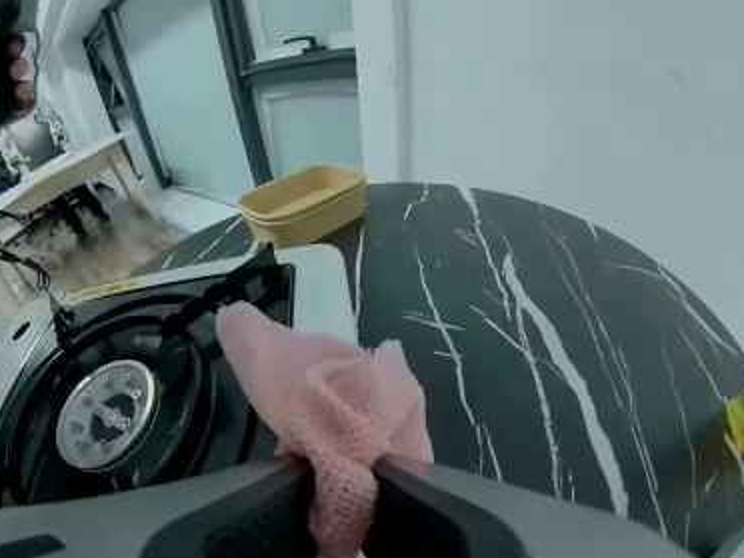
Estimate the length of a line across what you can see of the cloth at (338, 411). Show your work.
Actual size ≈ 5.4 cm
Opposite edges: (278, 440), (415, 376)
Size in the image = √((415 − 278)² + (440 − 376)²) = 151 px
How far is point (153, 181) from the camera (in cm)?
267.0
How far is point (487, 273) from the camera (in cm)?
30.8
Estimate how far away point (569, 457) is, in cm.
16.8
